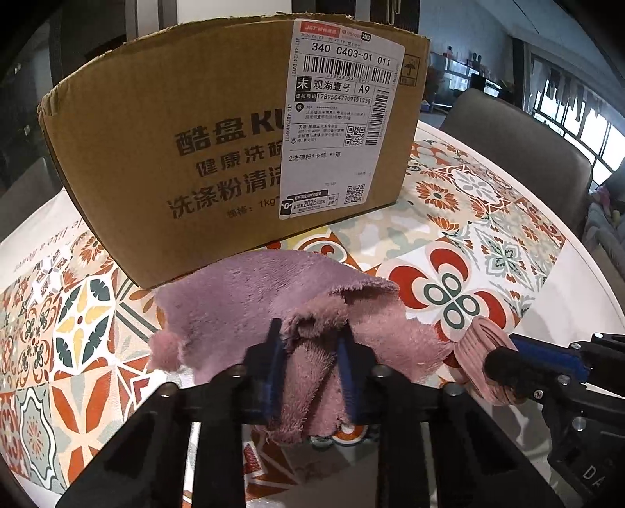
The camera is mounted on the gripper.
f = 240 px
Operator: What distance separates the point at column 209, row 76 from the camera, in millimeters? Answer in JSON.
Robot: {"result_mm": 73}
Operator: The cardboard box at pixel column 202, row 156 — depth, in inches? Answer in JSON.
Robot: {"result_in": 4.0}
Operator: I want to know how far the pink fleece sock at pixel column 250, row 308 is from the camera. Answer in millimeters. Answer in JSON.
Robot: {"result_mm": 115}
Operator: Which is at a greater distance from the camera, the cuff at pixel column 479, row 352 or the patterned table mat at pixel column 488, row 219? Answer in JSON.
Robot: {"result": "patterned table mat"}
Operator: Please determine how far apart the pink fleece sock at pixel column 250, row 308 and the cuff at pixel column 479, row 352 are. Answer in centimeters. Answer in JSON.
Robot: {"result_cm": 12.0}
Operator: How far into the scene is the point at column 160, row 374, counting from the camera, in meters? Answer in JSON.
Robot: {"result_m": 0.109}
